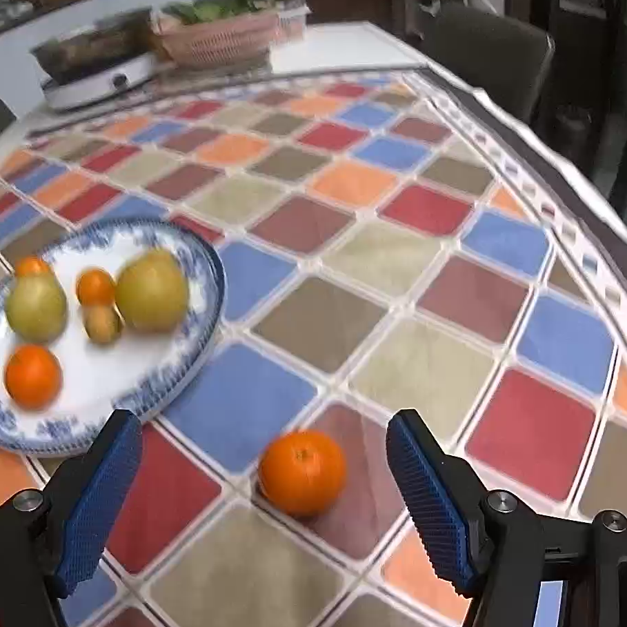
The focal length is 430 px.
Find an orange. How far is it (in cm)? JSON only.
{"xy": [301, 470], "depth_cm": 17.1}
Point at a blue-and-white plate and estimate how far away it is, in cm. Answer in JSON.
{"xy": [137, 374], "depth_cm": 25.3}
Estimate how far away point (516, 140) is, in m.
0.413
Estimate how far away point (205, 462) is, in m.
0.213
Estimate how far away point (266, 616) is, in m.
0.153
